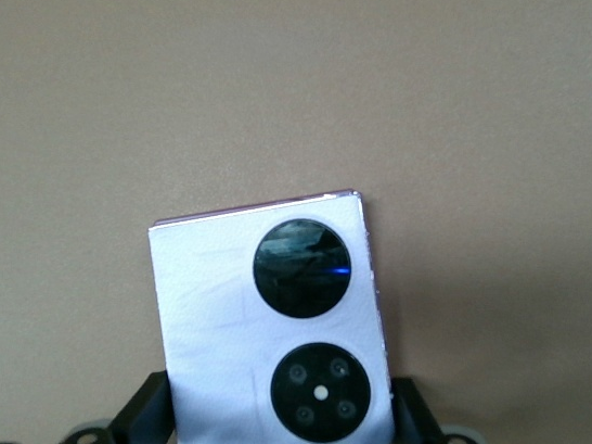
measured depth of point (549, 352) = 14.0 cm
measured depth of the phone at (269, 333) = 13.7 cm
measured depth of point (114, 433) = 11.5 cm
